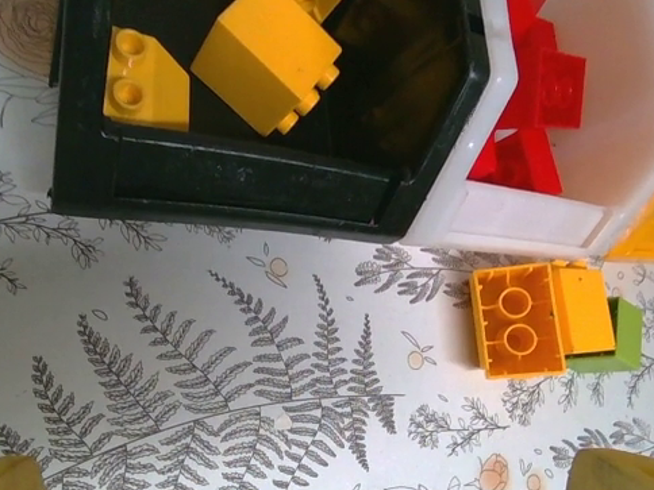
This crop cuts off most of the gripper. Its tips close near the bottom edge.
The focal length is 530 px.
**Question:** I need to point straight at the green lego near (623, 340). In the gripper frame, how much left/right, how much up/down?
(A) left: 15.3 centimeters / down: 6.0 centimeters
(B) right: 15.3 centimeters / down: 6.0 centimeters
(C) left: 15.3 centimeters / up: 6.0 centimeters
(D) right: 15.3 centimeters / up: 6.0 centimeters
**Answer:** B

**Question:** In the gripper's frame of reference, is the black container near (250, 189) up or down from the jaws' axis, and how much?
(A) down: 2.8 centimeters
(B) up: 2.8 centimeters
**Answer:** B

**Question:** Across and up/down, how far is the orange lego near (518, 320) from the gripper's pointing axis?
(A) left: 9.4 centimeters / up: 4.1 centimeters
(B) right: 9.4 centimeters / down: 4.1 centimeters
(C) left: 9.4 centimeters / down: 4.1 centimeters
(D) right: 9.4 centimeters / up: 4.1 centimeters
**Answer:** B

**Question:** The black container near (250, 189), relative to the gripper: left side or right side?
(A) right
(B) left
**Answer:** B

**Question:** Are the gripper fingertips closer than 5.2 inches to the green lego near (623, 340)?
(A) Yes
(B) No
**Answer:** B

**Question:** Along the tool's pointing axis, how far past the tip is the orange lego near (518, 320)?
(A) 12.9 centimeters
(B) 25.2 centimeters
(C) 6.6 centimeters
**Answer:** A

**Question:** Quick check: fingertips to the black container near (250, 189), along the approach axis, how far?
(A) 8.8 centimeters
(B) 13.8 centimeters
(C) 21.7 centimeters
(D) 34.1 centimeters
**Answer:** A

